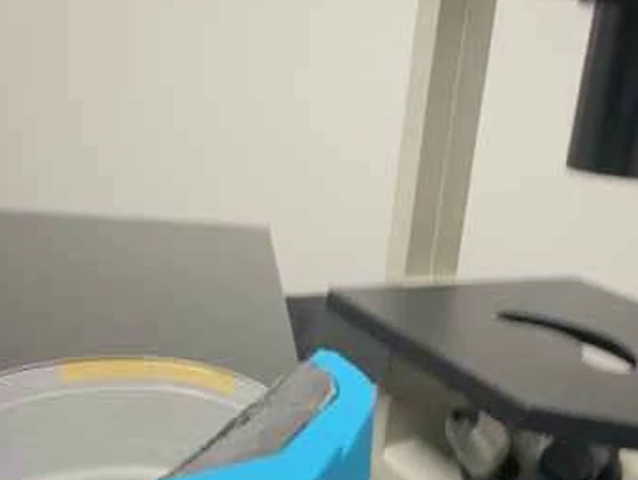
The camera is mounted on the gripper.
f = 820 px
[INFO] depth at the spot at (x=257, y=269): 55.5 cm
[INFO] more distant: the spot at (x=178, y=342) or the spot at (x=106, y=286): The spot at (x=106, y=286)
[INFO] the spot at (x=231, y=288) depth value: 50.1 cm
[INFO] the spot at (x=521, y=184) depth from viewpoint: 96.5 cm
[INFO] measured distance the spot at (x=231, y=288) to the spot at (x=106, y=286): 7.2 cm
